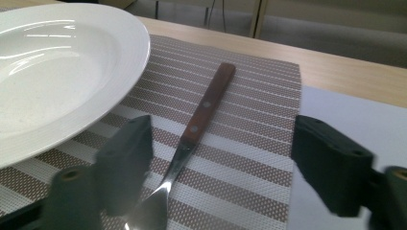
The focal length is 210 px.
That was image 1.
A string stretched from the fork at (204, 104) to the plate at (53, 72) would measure 15.3 cm.
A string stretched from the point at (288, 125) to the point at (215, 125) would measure 5.8 cm.
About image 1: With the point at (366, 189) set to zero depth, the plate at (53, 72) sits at 13.4 cm.
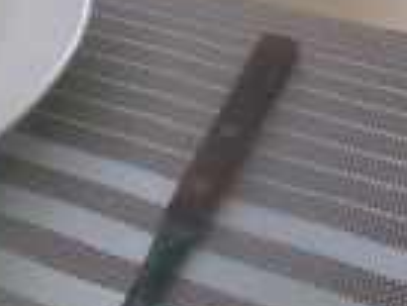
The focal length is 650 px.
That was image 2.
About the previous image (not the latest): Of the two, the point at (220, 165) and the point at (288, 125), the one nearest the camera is the point at (220, 165).
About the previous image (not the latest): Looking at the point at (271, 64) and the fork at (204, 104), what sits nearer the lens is the fork at (204, 104).
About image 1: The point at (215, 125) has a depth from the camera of 16.8 cm.
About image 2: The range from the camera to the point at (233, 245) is 19.0 cm.
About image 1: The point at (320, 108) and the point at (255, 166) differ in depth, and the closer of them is the point at (255, 166).
